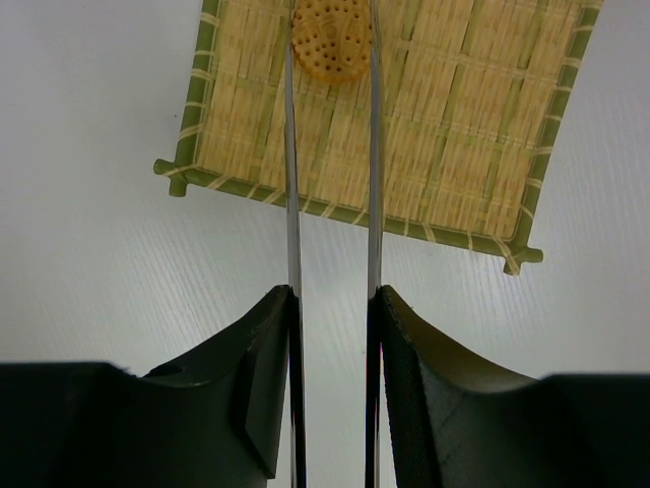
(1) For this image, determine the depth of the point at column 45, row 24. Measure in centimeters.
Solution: It's 22.4 centimeters away.
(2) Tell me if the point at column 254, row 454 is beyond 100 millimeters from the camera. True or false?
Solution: false
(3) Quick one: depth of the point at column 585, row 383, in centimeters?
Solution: Roughly 3.2 centimeters from the viewpoint.
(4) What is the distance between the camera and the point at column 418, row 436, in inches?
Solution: It's roughly 3.0 inches from the lens.
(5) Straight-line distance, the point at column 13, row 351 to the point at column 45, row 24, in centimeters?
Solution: Around 20.9 centimeters.
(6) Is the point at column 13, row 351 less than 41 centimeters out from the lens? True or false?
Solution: true
